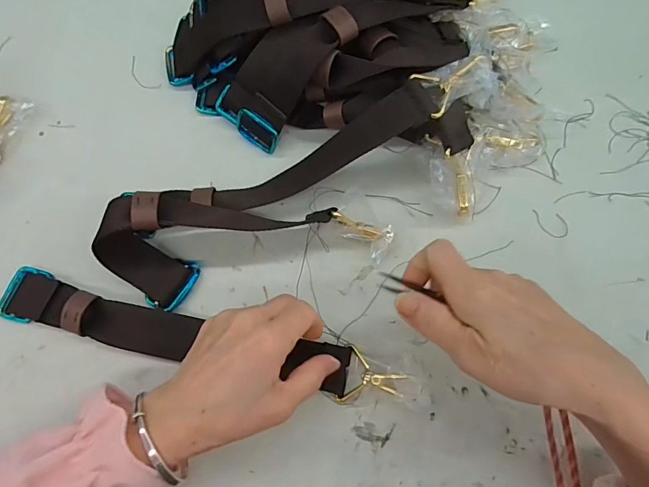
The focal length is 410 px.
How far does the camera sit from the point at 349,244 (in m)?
0.35

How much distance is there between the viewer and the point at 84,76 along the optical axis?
414 millimetres

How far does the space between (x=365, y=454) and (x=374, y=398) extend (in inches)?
1.54

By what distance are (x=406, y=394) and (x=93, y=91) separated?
0.41 metres

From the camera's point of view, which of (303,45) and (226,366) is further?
(303,45)

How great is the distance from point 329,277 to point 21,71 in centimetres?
37.6

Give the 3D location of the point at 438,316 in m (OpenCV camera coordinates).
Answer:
(0.064, 0.041, 0.229)

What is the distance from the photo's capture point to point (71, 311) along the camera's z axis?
1.021ft

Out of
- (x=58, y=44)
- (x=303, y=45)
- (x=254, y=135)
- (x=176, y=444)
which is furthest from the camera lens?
(x=58, y=44)

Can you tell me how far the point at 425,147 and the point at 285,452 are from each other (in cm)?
28.3

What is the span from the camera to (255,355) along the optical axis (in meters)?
0.24

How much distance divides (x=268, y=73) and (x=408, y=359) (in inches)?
10.61

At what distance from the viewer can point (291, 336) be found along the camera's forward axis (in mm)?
252

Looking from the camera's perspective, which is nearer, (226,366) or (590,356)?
(590,356)

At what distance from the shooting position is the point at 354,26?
1.096 ft

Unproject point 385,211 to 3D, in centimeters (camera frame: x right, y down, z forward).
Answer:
(5.4, -2.9, 36.3)

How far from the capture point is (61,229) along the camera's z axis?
36.8 centimetres

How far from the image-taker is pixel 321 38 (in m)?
0.34

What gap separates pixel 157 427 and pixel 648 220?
417 mm

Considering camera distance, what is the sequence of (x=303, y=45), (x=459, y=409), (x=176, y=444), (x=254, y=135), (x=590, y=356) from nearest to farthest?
(x=590, y=356) → (x=176, y=444) → (x=459, y=409) → (x=303, y=45) → (x=254, y=135)

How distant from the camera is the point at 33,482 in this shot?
21.0cm

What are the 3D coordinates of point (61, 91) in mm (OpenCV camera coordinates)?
(-263, -151, 407)

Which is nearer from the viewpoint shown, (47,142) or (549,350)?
(549,350)
